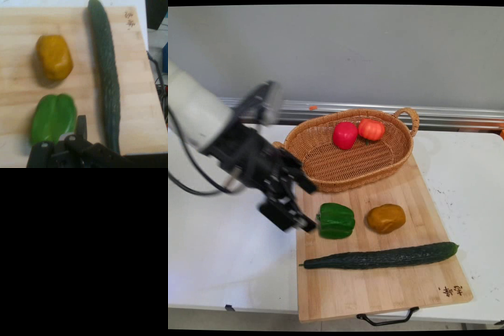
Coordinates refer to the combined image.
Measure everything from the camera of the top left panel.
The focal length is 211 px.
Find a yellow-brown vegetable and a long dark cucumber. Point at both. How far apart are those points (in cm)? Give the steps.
Yellow-brown vegetable: pixel (54, 56), depth ≈ 35.5 cm
Long dark cucumber: pixel (106, 76), depth ≈ 38.5 cm
Difference in the image plane ≈ 9.4 cm
Depth difference = 38.5 - 35.5 = 3.0 cm
Straight-line distance = √(difference in the image plane² + depth difference²) = √(9.4² + 3.0²) = 9.9 cm
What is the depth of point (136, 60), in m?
0.439
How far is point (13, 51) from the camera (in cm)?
40.8
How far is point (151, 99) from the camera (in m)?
0.413
